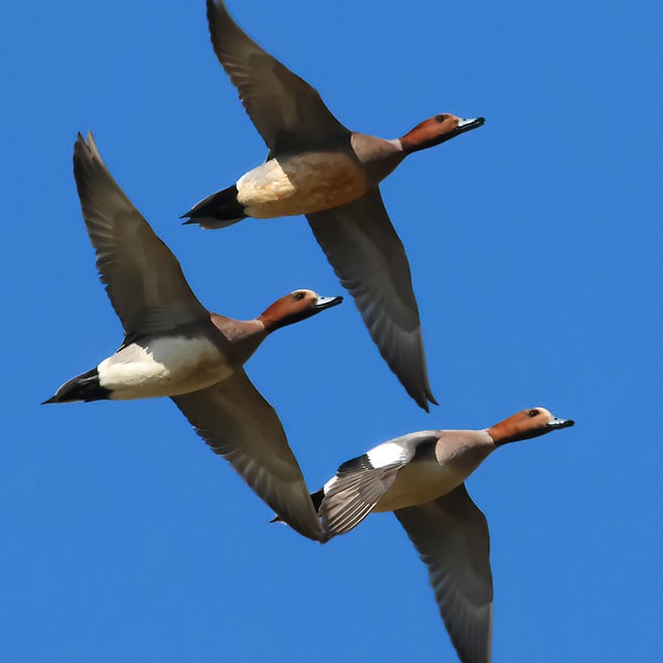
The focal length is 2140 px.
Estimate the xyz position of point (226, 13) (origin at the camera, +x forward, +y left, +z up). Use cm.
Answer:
(1626, 80, 242)

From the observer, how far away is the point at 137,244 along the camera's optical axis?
1509cm

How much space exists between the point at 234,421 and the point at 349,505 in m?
1.19

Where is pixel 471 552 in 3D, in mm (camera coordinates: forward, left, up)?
(16931, -1106, -1746)

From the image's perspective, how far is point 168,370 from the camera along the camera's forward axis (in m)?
15.3

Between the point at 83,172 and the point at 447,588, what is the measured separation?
4.56 meters

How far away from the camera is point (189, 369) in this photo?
15391 mm

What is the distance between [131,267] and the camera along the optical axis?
599 inches

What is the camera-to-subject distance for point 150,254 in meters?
15.1

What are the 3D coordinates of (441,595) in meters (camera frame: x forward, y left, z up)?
(16.93, -0.87, -2.09)

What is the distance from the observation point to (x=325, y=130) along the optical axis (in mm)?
16797

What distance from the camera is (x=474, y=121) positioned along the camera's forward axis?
1757 centimetres

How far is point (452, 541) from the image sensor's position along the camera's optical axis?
16.9 m

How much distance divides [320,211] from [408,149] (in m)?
0.89

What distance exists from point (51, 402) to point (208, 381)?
115cm

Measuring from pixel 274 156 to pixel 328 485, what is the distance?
2.69 metres

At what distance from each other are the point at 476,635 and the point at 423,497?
129cm

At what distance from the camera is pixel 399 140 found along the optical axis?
56.8 ft
